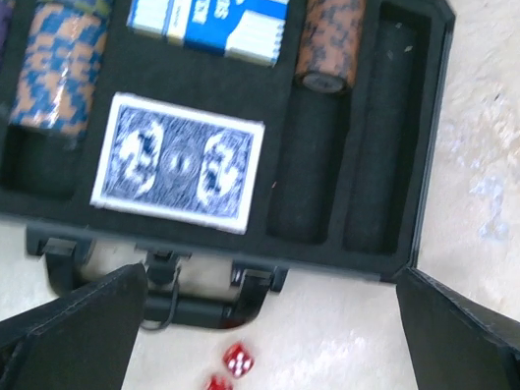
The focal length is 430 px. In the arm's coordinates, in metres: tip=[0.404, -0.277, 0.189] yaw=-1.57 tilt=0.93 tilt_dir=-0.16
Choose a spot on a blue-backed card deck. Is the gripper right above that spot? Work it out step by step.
Blue-backed card deck: at (178, 161)
Going straight down, the gripper lands at: (239, 257)
Gap right in the picture ≈ -0.038 m
Gap up in the picture ≈ 0.058 m
Picture right, in the arm's axes = (cos(yaw), sin(yaw)) = (cos(-1.57), sin(-1.57)) = (0.001, -1.000)
Picture up, in the arm's axes = (-sin(yaw), cos(yaw)) = (1.000, 0.001)
Move = gap right * picture right + gap up * picture up = -0.038 * (0.001, -1.000) + 0.058 * (1.000, 0.001) = (0.058, 0.038) m
Target = tip + move = (0.404, -0.277) + (0.058, 0.038) = (0.462, -0.239) m
Distance to move = sqrt(0.058^2 + 0.038^2) = 0.069 m
Lined up (within 0.02 m)? 0.069 >= 0.02, so no
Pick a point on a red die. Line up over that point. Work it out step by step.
Red die: at (218, 387)
Going straight down, the gripper lands at: (239, 257)
Gap right in the picture ≈ -0.009 m
Gap up in the picture ≈ -0.094 m
Picture right, in the arm's axes = (cos(yaw), sin(yaw)) = (cos(-1.57), sin(-1.57)) = (0.001, -1.000)
Picture up, in the arm's axes = (-sin(yaw), cos(yaw)) = (1.000, 0.001)
Move = gap right * picture right + gap up * picture up = -0.009 * (0.001, -1.000) + (-0.094) * (1.000, 0.001) = (-0.094, 0.009) m
Target = tip + move = (0.404, -0.277) + (-0.094, 0.009) = (0.310, -0.268) m
Distance to move = sqrt((-0.094)^2 + 0.009^2) = 0.094 m
Lined up before the move (within 0.02 m)? 0.094 >= 0.02, so no
